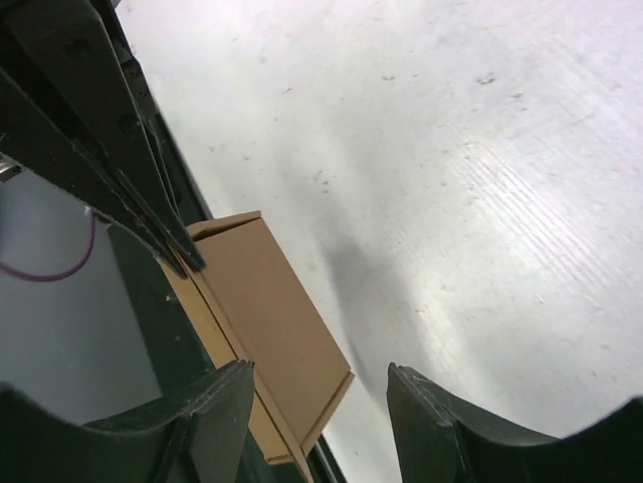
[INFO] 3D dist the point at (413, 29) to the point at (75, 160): 275 mm
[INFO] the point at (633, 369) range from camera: 227 mm
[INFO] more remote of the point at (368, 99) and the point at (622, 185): The point at (368, 99)
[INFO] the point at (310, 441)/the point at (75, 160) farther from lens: The point at (310, 441)
